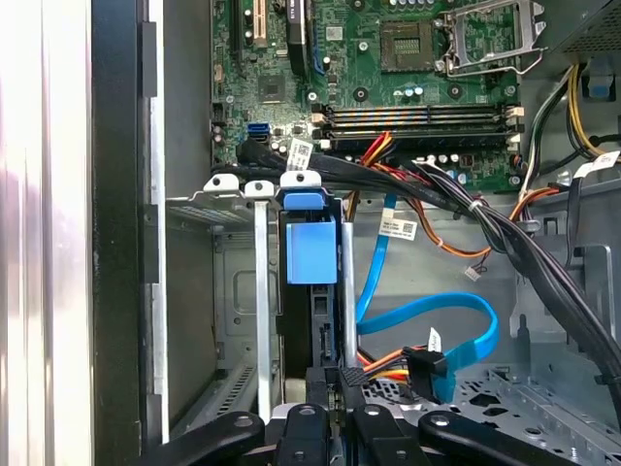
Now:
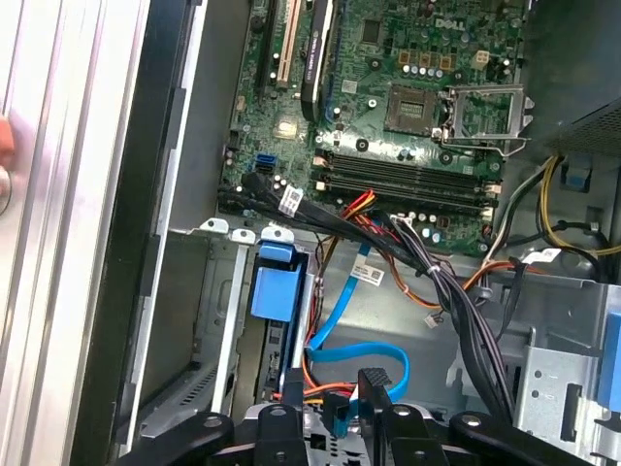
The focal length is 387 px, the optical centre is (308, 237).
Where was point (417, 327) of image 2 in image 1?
[459, 283]
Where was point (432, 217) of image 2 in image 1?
[454, 157]
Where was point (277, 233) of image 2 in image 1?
[300, 177]
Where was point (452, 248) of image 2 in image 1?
[481, 188]
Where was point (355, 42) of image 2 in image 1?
out of view
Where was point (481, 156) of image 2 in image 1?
[494, 81]
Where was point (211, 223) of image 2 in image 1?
[216, 181]
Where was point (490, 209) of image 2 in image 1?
[517, 134]
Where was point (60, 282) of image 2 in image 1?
[53, 311]
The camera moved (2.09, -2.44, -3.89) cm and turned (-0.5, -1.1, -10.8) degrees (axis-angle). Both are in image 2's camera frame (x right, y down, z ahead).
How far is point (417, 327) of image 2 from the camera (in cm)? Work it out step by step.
In image 1: (459, 283)
Lens distortion: small
With the camera's turn undone = (459, 283) rotated by (0.5, 1.1, 10.8) degrees = (456, 308)
Parallax in x = 456 - 417 = 39 px
Pixels from centre = 456 - 308 = 148 px
Depth = (focal length * move right - pixels from centre * move ahead) / parallax = (387 * 2.09 - 148 * (-3.89)) / 39 = (808.83 - (-575.72)) / 39 = 1384.55 / 39 = 35.5 cm
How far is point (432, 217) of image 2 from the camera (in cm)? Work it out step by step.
In image 1: (454, 157)
Lens distortion: small
With the camera's turn undone = (454, 157) rotated by (0.5, 1.1, 10.8) degrees = (476, 183)
Parallax in x = 476 - 432 = 44 px
Pixels from centre = 476 - 308 = 168 px
Depth = (focal length * move right - pixels from centre * move ahead) / parallax = (387 * 2.09 - 168 * (-3.89)) / 44 = (808.83 - (-653.52)) / 44 = 1462.35 / 44 = 33.2 cm
